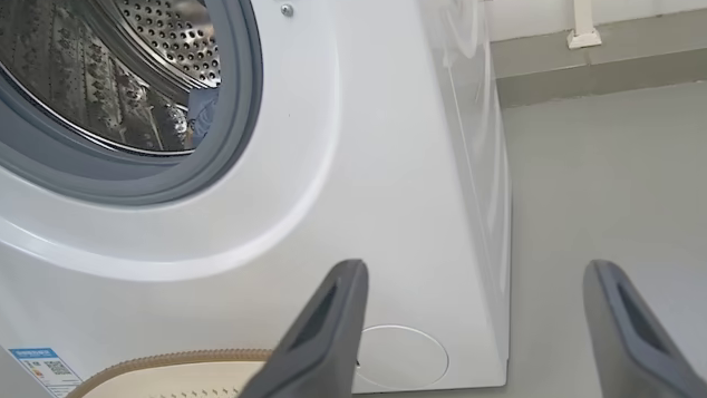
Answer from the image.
Which object lies further away from the lens, point <632, 58> or point <509, 31>? Answer in JSON.

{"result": "point <509, 31>"}

What distance is point <607, 1> from the camera at, in cm? Answer in JSON.

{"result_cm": 111.8}

Tell me which of point <633, 329> and point <582, 88> is more distant from the lens. Answer in JSON.

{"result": "point <582, 88>"}

Roughly how much farther back than point <213, 388> is point <591, 113>, in cm? Answer in JSON.

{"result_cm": 41.6}

